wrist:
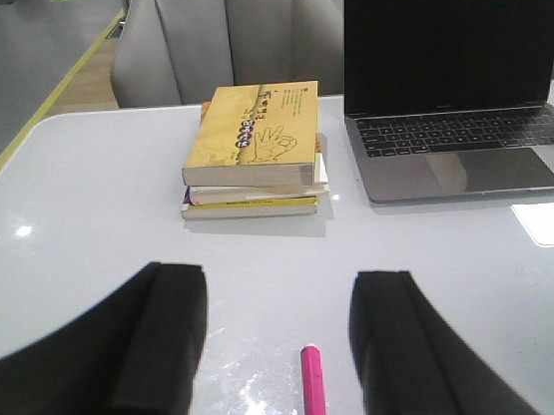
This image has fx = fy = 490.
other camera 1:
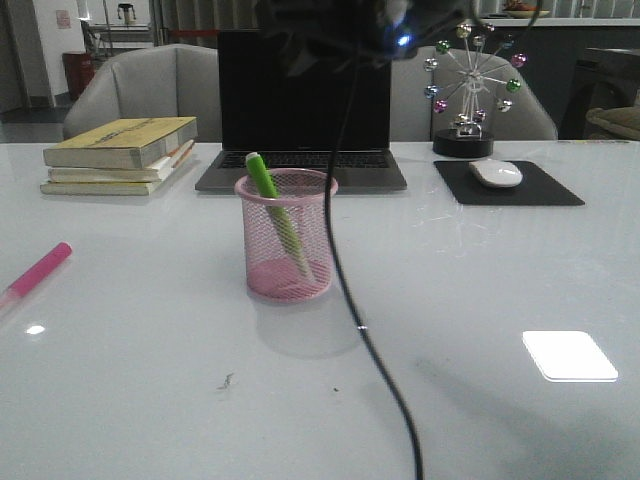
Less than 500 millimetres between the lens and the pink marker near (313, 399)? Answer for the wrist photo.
Yep
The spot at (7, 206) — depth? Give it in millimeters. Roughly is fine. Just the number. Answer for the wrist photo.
605
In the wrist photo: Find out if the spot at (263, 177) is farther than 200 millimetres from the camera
Yep
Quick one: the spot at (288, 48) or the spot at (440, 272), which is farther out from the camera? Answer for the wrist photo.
spot at (288, 48)
